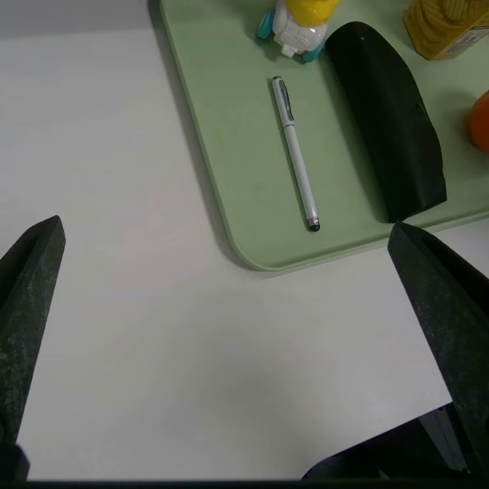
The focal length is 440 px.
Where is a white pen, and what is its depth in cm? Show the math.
Pixel: (281, 94)
Endpoints: (276, 76), (315, 230)
Apparent size = sqrt((315 - 276)^2 + (230 - 76)^2) = 159 px
Physical size: about 13.8 cm
Depth = focal length * physical size / apparent size = 440 * 13.8 / 159 = 38.2 cm
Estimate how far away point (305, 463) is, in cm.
31.6
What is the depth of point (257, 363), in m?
0.323
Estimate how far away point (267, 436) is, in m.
0.312
